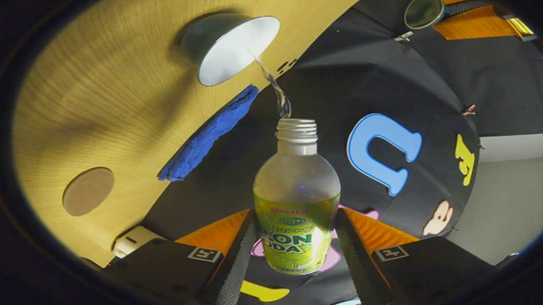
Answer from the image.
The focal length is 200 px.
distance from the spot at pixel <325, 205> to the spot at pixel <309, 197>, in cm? 1.3 centimeters
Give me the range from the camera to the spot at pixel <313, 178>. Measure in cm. 11.7 centimeters
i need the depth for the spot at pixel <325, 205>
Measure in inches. 4.5 inches
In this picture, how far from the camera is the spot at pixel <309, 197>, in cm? 11.3 centimeters
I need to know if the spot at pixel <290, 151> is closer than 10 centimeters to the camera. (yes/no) No
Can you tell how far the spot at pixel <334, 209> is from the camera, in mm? 124 millimeters
